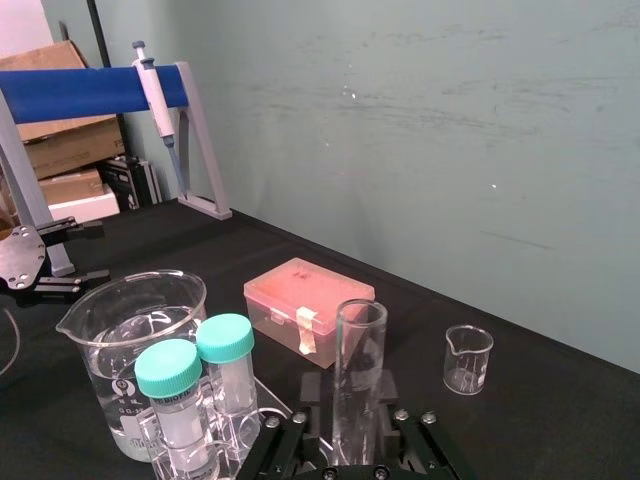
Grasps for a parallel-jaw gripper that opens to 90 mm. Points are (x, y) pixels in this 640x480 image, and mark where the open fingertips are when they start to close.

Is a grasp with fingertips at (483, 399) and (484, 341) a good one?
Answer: Yes

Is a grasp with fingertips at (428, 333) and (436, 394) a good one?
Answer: No

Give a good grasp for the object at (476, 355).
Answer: [[431, 356], [501, 372]]

